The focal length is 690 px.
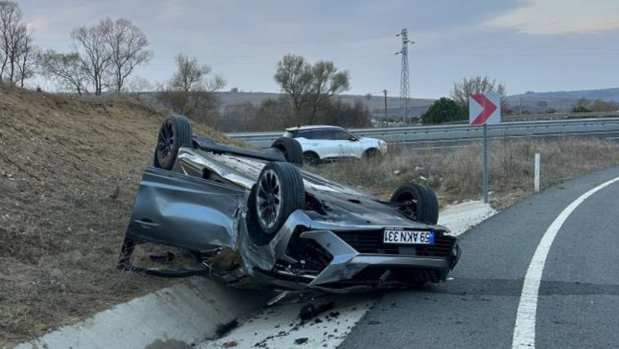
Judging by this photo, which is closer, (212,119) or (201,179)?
(201,179)

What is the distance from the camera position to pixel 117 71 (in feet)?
170

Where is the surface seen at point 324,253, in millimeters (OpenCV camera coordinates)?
(127, 681, 5932)

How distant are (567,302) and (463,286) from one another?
1.04m

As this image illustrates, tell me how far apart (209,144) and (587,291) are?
4475mm

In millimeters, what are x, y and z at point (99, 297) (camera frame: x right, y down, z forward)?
(-1899, 1109, 6172)

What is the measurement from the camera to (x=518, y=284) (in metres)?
6.82

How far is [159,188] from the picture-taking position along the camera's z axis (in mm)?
6739

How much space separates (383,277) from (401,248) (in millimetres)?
307

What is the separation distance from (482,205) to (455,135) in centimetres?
2494

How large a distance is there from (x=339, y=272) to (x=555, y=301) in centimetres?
199

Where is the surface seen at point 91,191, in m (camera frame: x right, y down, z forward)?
(-3.18, 0.25, 9.95)

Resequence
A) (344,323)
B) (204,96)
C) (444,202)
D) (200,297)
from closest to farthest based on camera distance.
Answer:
(344,323) < (200,297) < (444,202) < (204,96)

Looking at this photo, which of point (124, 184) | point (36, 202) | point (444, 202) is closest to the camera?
point (36, 202)

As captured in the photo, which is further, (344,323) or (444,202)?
(444,202)

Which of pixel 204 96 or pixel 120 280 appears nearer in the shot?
pixel 120 280

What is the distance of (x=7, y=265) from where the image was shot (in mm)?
6421

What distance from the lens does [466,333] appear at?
17.5 feet

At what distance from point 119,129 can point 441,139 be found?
23.3 m

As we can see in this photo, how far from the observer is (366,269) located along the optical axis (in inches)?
232

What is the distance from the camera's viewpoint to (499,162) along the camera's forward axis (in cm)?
1800

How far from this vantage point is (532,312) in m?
5.85

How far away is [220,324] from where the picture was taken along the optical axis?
671 centimetres
